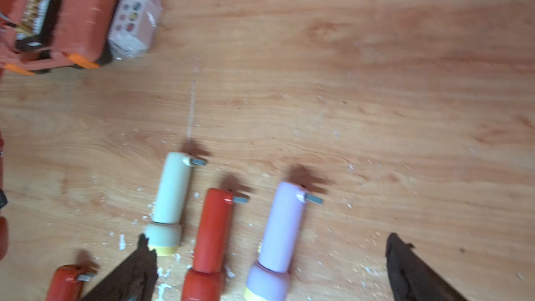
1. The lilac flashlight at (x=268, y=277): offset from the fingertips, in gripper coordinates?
0.2 cm left / 16.7 cm down / 9.8 cm forward.
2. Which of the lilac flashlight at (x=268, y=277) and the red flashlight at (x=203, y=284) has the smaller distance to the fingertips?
The lilac flashlight.
